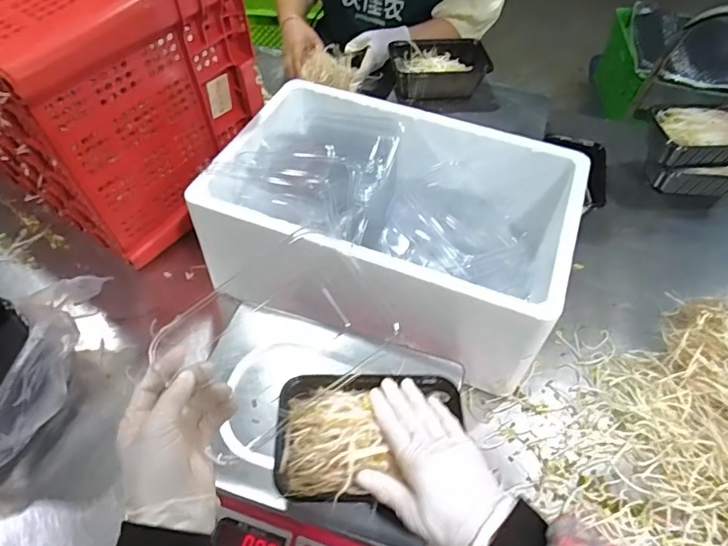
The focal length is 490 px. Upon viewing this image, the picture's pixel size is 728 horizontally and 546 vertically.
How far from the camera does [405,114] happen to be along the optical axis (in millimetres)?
754

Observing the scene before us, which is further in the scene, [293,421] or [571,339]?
[571,339]

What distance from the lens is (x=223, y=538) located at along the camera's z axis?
507 millimetres

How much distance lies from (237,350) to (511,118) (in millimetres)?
641

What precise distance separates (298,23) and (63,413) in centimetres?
84.5

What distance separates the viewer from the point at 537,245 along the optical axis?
793mm

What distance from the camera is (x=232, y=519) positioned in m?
0.510

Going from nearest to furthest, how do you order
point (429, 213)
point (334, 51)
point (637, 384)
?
point (637, 384)
point (429, 213)
point (334, 51)

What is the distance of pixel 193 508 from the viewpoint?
1.102 ft

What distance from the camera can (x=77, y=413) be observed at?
66.6 cm

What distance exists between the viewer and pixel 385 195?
2.425 ft

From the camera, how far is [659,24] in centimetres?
206.2

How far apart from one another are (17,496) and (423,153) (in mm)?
717

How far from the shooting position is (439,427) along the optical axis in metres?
0.463

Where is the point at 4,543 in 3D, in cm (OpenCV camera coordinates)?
(-41.3, 31.0, 56.7)

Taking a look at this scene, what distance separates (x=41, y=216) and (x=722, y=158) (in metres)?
1.210

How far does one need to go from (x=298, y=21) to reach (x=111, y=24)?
0.544 m

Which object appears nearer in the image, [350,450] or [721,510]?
[350,450]

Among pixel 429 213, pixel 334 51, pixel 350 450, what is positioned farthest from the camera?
pixel 334 51

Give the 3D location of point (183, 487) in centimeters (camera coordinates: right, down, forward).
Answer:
(-12.3, 14.5, 33.6)

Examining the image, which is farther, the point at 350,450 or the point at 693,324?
the point at 693,324

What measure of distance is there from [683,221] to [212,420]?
3.128 feet

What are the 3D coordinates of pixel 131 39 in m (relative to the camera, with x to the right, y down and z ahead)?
(-0.281, -0.282, 0.597)
